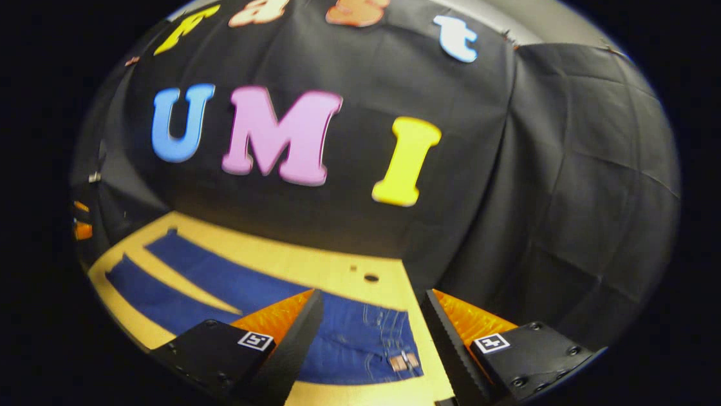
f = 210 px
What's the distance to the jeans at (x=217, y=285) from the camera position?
~16.8 in

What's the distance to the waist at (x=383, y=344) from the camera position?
~14.1 in

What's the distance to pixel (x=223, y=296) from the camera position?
~15.8 in

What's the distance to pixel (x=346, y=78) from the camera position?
~19.5 in

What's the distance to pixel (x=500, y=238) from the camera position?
~23.7 in

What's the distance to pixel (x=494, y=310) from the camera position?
~21.3 in

